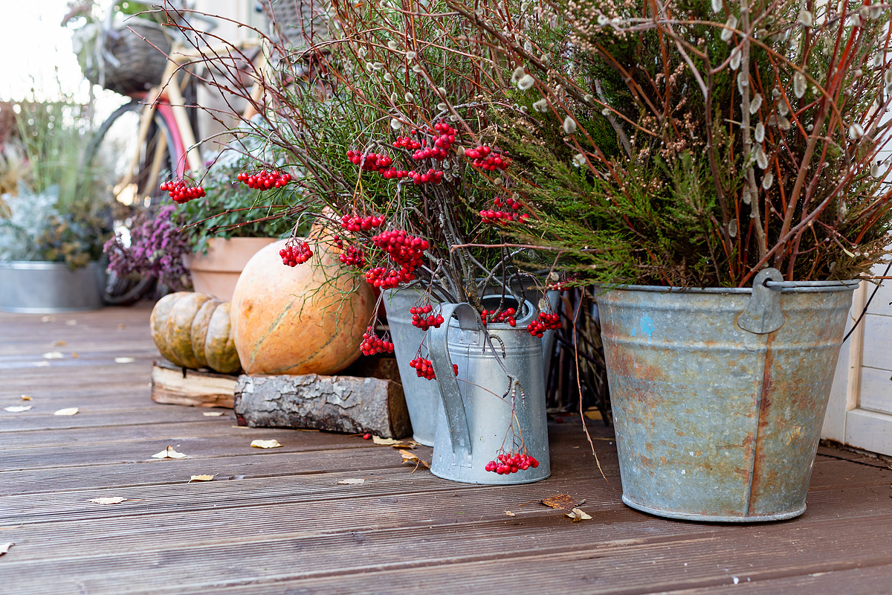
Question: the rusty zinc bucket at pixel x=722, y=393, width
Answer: 0.3 metres.

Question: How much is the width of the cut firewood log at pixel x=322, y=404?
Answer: 0.1 metres.

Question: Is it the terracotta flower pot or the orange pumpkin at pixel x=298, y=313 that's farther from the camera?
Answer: The terracotta flower pot.

